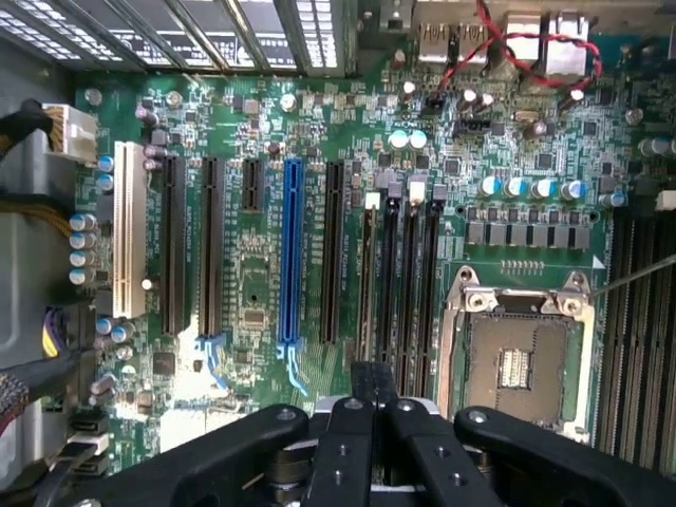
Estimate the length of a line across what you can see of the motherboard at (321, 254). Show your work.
Actual size ≈ 27.4 cm
Edges: (76, 269), (611, 238)
Size in the image = √((611 − 76)² + (269 − 238)²) = 536 px
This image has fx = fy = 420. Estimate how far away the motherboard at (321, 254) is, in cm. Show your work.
Depth = focal length × actual size ÷ size in the image = 420 × 27.4 ÷ 536 = 21.5 cm
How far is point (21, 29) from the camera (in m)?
0.168
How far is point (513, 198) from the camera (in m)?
0.208
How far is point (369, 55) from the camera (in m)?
0.206
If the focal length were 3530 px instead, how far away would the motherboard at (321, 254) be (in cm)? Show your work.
Depth = focal length × actual size ÷ size in the image = 3530 × 27.4 ÷ 536 = 180.5 cm
